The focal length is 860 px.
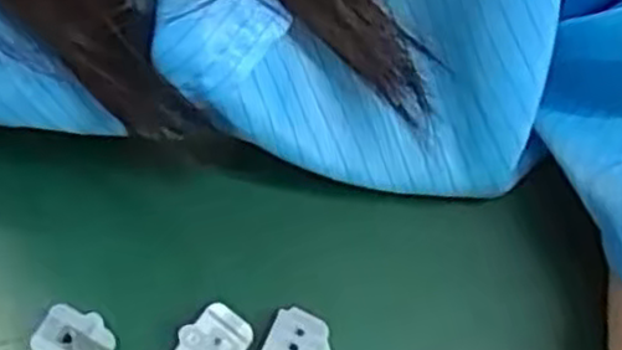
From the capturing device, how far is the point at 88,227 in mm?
266

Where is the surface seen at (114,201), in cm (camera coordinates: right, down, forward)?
(-6.2, 0.8, 26.6)

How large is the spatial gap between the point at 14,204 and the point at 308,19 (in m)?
0.116

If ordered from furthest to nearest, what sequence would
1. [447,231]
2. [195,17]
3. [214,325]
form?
[447,231], [214,325], [195,17]

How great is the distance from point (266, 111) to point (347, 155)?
3.0 cm

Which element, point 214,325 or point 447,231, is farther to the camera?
point 447,231

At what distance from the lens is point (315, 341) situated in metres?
0.248

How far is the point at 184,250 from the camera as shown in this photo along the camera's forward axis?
10.22 inches

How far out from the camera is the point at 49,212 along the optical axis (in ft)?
0.875

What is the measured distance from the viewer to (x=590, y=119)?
255 mm

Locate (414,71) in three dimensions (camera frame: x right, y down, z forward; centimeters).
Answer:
(2.6, -2.7, 22.0)

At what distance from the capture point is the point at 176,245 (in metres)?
0.260

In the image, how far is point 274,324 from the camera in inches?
9.83

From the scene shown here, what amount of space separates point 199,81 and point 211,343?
79 mm

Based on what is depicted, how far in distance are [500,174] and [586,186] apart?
0.89 inches

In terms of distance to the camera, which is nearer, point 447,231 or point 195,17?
point 195,17

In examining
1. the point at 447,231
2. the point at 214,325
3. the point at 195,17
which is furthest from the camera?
the point at 447,231

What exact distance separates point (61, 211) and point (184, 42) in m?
0.089

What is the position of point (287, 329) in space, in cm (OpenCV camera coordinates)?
(-0.7, 4.3, 24.9)

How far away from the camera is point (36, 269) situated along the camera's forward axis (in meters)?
0.263

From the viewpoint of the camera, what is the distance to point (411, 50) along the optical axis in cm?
21.8

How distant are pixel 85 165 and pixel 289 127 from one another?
0.247 feet
